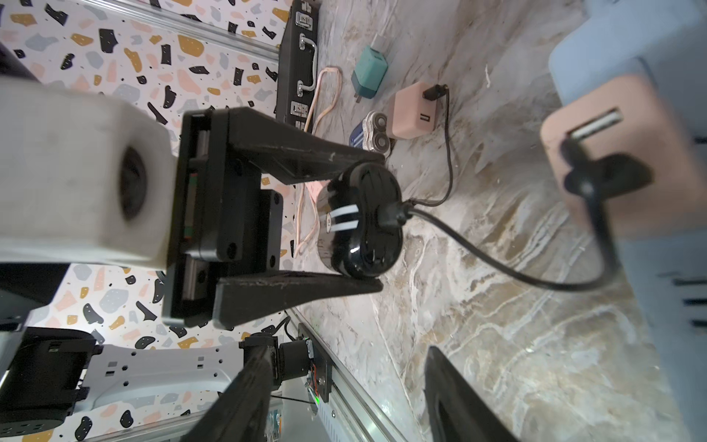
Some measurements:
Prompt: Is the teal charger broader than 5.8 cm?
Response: No

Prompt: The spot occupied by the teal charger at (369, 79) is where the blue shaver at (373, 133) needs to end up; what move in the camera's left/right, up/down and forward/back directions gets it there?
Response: 0 cm left; 8 cm up; 3 cm forward

